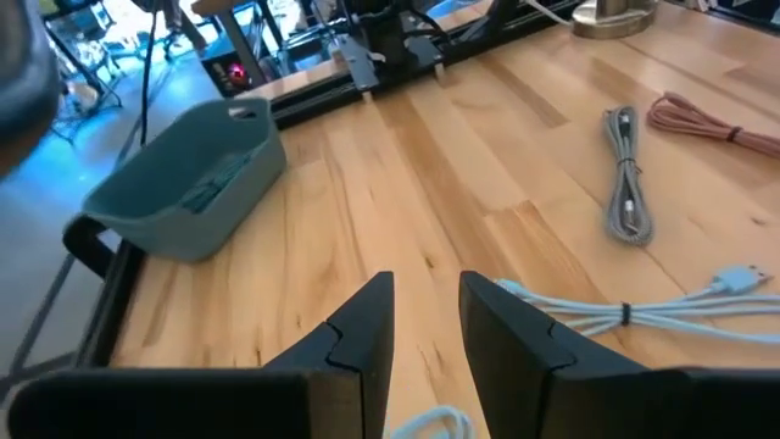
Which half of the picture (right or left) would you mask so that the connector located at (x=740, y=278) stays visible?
Left

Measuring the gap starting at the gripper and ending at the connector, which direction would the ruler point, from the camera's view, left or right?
Right

